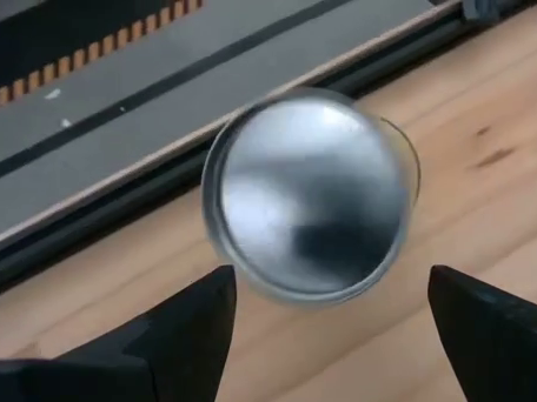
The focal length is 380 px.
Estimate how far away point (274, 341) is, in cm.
20.0
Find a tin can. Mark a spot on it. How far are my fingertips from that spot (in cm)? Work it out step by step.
Where the fingertips would meet: at (339, 279), depth ~ 10.9 cm
Tin can: at (311, 171), depth ~ 11.7 cm
Ahead = object depth - fingertip depth = 11.7 - 10.9 = 0.8 cm
Right of the fingertips ~ -0.8 cm
Down from the fingertips ~ -3.2 cm
Total distance = sqrt(ahead**2 + right**2 + down**2) = sqrt(0.8**2 + (-0.8)**2 + (-3.2)**2) = 3.4 cm
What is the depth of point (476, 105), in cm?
24.6
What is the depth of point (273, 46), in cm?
147.6
